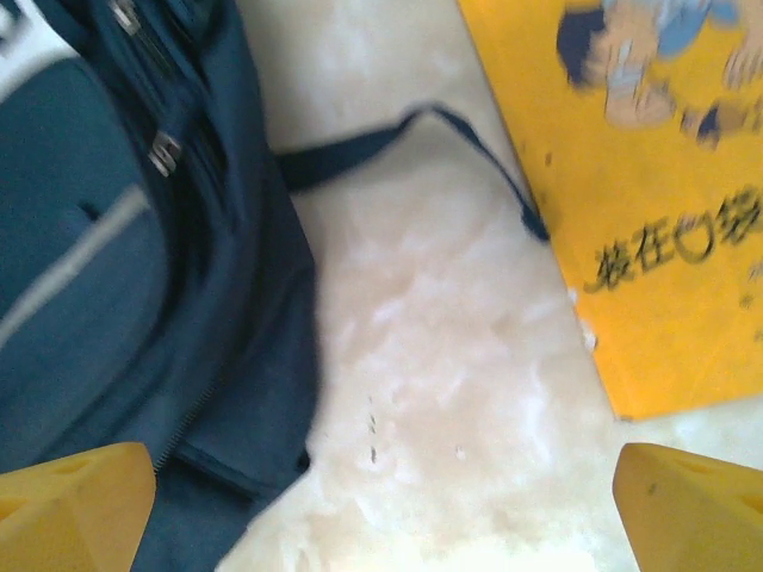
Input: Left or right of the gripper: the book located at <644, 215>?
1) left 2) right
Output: 2)
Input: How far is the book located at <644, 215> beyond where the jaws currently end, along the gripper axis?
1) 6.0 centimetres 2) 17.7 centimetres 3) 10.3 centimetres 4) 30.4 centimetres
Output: 3)
